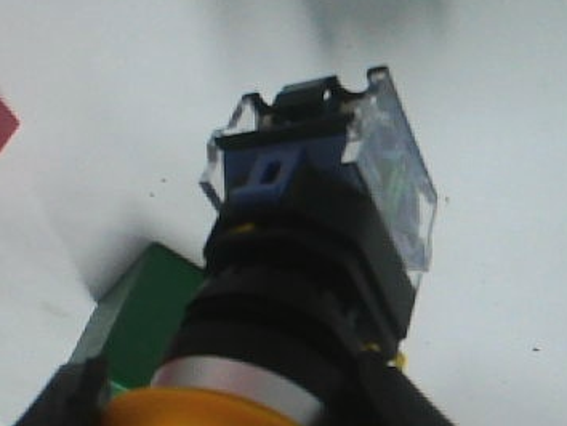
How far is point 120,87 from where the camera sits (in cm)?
20.4

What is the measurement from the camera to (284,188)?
0.403ft

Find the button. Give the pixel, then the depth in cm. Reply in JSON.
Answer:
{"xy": [311, 290], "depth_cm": 11.4}

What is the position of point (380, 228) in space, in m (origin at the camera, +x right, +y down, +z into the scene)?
(0.016, 0.003, 0.130)

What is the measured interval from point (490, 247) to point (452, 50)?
0.061m

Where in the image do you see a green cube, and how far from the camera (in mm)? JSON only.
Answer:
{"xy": [149, 316], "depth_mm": 227}

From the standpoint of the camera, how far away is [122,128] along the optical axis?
0.214m

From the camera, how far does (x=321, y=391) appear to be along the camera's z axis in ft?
0.343

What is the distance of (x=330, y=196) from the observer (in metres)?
0.125

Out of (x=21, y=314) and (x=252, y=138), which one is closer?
(x=252, y=138)

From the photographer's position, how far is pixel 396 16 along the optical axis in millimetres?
172

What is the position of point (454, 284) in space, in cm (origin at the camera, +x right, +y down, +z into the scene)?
(4.8, 2.0, 22.6)

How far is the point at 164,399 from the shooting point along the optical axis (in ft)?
0.334

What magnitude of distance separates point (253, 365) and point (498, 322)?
0.481ft

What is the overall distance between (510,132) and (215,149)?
0.080 m

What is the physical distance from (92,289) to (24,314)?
0.133 ft

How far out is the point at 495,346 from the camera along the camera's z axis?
241 mm

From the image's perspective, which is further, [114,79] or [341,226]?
[114,79]
